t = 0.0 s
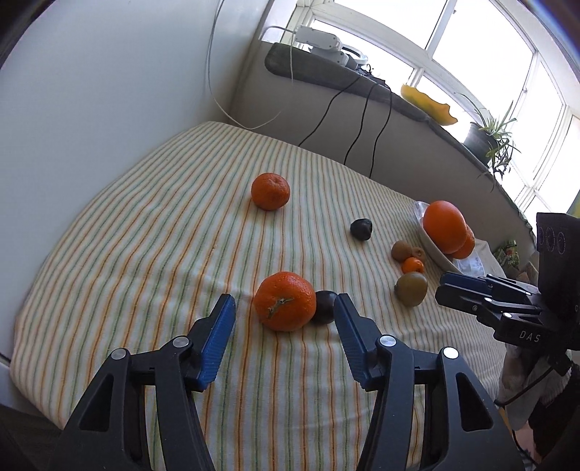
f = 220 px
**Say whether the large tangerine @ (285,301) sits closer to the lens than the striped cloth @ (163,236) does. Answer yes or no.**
Yes.

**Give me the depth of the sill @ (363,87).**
40.8 centimeters.

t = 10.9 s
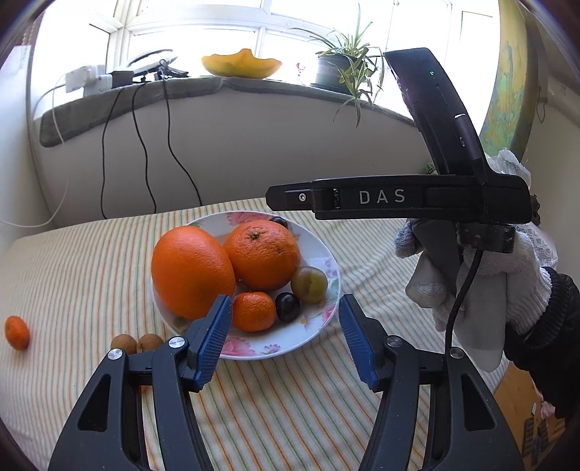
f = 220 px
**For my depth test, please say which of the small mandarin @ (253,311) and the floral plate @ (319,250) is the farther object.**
The floral plate.

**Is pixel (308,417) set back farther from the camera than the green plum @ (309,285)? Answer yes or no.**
No.

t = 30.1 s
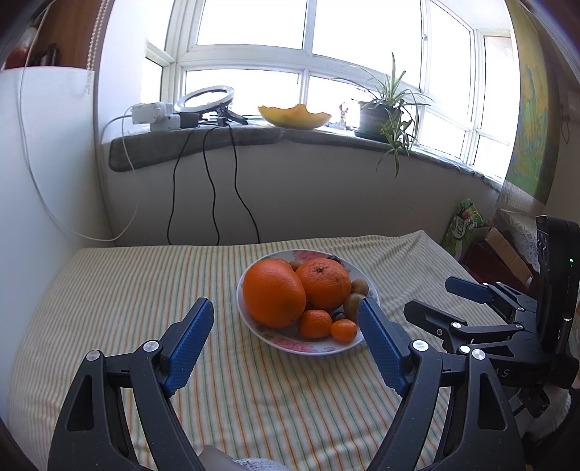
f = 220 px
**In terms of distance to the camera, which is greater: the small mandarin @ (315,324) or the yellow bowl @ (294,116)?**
The yellow bowl.

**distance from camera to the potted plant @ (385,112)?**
46.5 centimeters.

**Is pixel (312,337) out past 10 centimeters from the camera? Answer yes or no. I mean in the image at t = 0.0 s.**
Yes.

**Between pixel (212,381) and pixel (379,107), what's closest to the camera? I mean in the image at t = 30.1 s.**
Pixel (212,381).

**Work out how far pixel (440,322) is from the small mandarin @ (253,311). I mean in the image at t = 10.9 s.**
15.4 centimeters.

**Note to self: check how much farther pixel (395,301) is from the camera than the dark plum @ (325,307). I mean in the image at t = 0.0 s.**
4.8 centimeters.

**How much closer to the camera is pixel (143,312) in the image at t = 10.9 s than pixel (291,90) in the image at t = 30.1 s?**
89.5 centimeters.

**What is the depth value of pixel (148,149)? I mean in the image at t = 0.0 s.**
22.2 centimeters.

